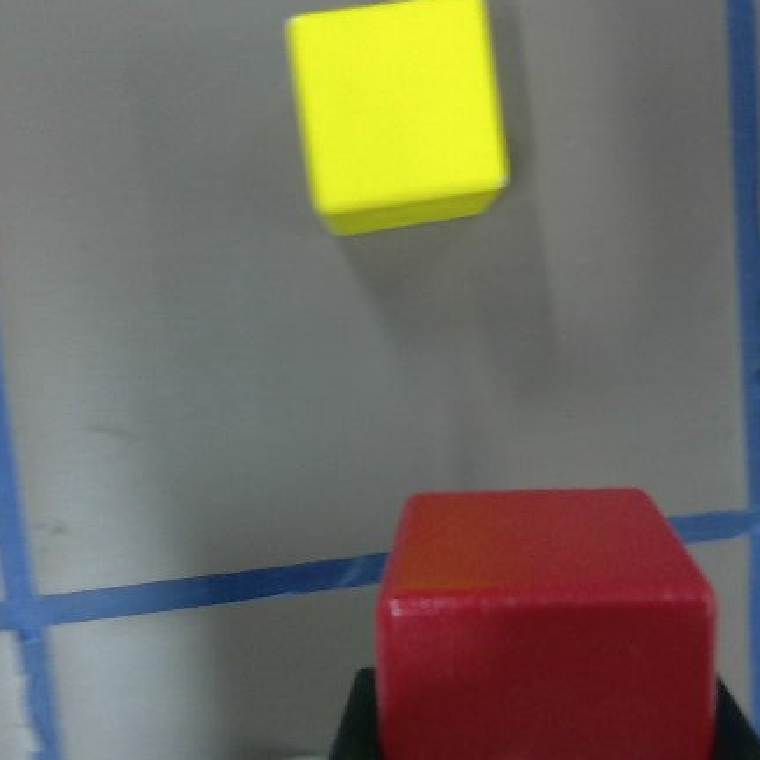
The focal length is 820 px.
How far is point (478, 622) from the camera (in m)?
0.122
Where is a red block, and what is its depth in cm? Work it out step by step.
Location: (547, 687)
Edge pixels: (379, 661), (713, 661)
Apparent size = 713 − 379 = 334 px
Physical size ≈ 5.0 cm
Distance = focal length × physical size / apparent size = 820 × 5.0 / 334 = 12.3 cm
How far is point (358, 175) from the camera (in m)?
0.218
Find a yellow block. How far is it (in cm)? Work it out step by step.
Location: (396, 83)
Edge pixels: (301, 127), (497, 99)
Apparent size = √((497 − 301)² + (127 − 99)²) = 198 px
Physical size ≈ 5.2 cm
Distance = focal length × physical size / apparent size = 820 × 5.2 / 198 = 21.5 cm
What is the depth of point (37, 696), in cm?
27.7
